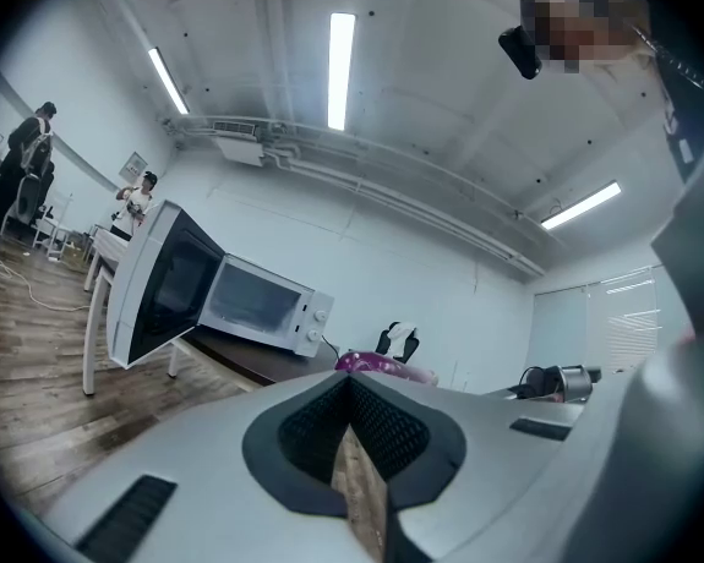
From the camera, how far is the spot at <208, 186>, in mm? around 2720 mm
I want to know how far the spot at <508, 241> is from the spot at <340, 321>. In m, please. around 3.362 m
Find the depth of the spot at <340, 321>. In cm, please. around 255.6 cm
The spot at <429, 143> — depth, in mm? around 2331 mm
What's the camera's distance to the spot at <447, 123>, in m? around 1.902 m
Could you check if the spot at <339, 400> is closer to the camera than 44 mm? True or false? false
